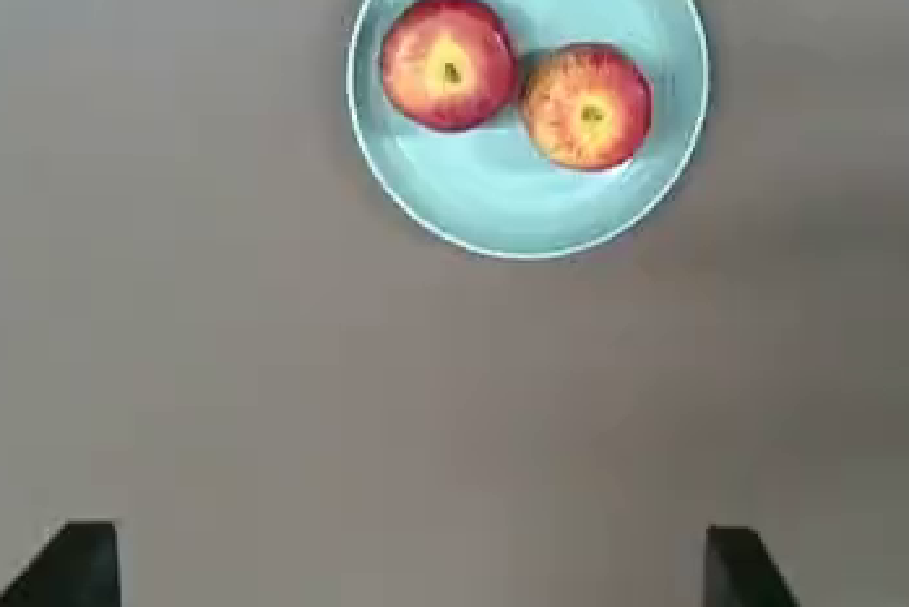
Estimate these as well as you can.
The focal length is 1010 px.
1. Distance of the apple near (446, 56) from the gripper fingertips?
0.377 m.
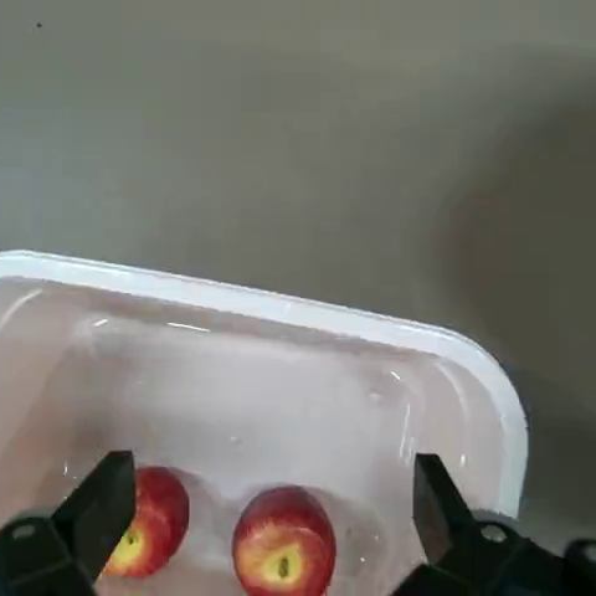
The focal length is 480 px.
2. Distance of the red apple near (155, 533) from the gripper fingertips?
0.223 m.
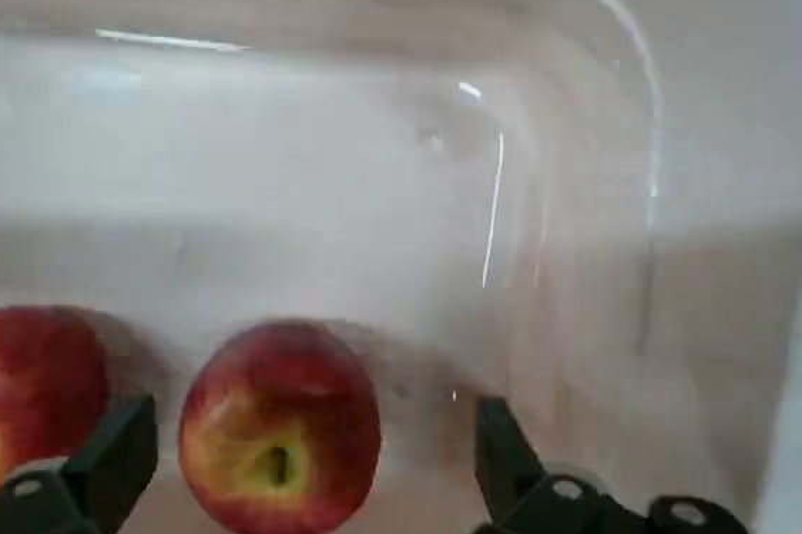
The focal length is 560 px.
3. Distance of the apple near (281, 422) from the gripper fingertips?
0.032 m.
